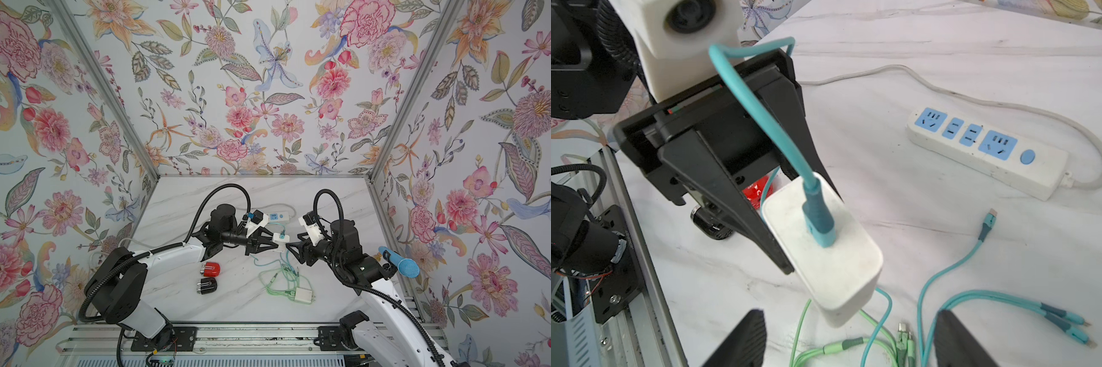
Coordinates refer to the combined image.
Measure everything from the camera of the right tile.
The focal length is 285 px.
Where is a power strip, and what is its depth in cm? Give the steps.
Pixel: (986, 151)
Edges: (980, 171), (995, 128)
Size in the image = √((995 - 980)² + (171 - 128)²) = 46 px
Actual size ≈ 5.4 cm
Depth = focal length × actual size / size in the image = 285 × 5.4 / 46 = 33.5 cm
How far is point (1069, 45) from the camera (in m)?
0.432
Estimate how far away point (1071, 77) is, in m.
0.400
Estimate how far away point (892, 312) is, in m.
0.304
